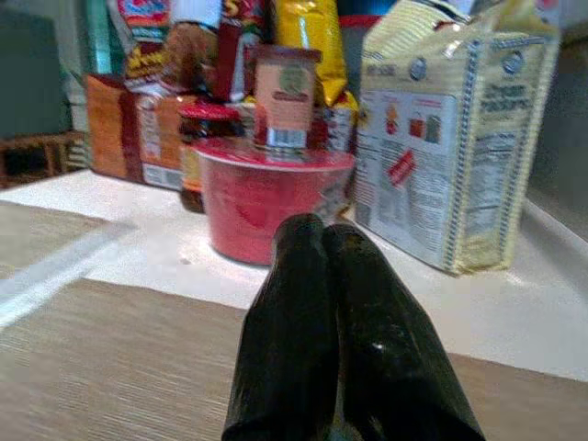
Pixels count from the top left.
Query: Going by depth from the camera, is the spot at x=361, y=257 the nearer one relative to the spot at x=381, y=134? Reply YES or NO.
Result: YES
Query: I want to know how far the spot at x=520, y=15 is from the camera. Use centimetres.
Result: about 24.0 cm
Query: Can you see whether the spot at x=21, y=379 or the spot at x=478, y=114 is farther from the camera?
Result: the spot at x=478, y=114
